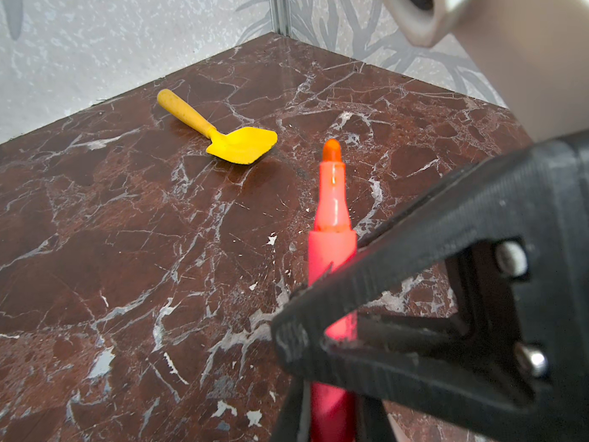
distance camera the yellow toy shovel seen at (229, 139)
About 40.0 centimetres from the camera.

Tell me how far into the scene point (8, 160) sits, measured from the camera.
41.4 centimetres from the camera.

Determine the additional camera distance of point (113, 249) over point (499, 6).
Estimated 24.2 centimetres.

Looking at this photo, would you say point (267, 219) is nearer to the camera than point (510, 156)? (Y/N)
N

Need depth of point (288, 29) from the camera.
I'd say 70.2 centimetres.

